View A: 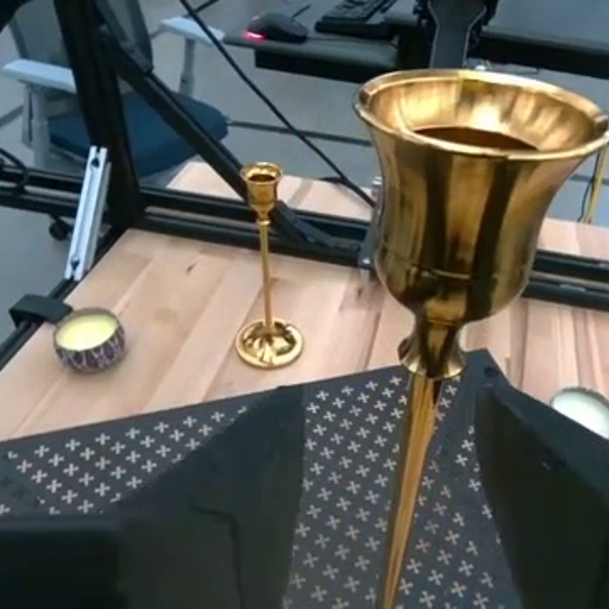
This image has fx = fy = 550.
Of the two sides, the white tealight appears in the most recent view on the right.
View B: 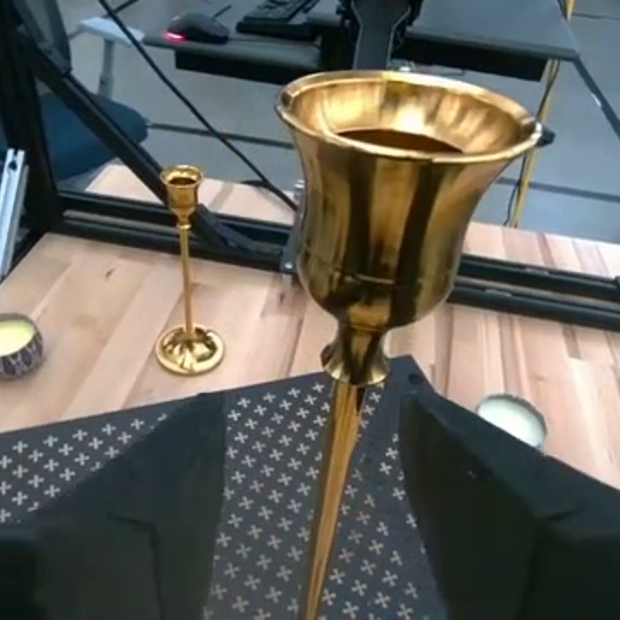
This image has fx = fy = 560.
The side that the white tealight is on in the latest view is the right.
